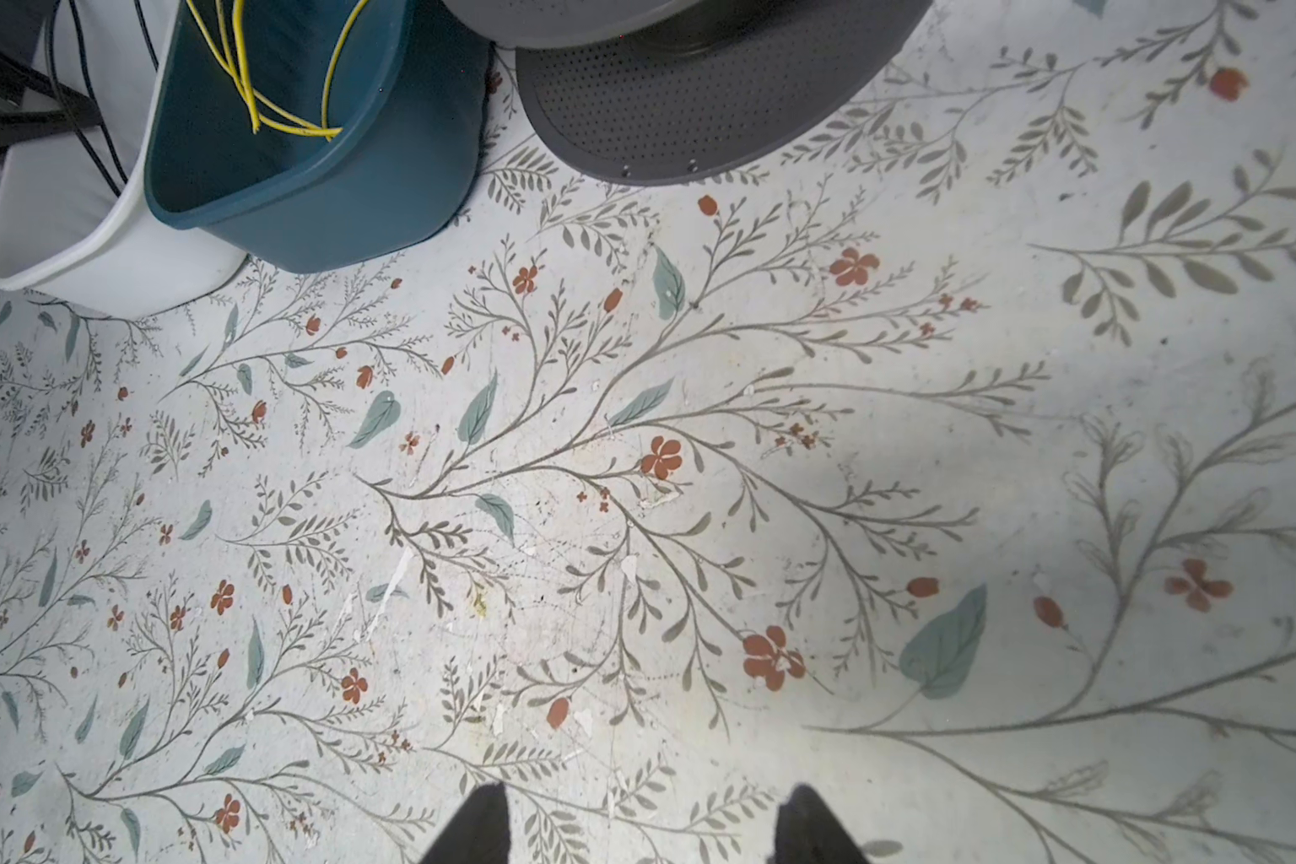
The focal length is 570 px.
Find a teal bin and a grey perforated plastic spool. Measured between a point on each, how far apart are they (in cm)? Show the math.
Teal bin: at (311, 202), depth ~ 23.7 cm
Grey perforated plastic spool: at (643, 117), depth ~ 24.3 cm
Gap across the image ~ 14.3 cm
Depth gap = 24.3 - 23.7 = 0.6 cm
Distance = sqrt(gap across the image**2 + depth gap**2) = sqrt(14.3**2 + 0.6**2) = 14.3 cm
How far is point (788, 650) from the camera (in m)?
0.179
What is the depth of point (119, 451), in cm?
35.7
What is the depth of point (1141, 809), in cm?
13.9
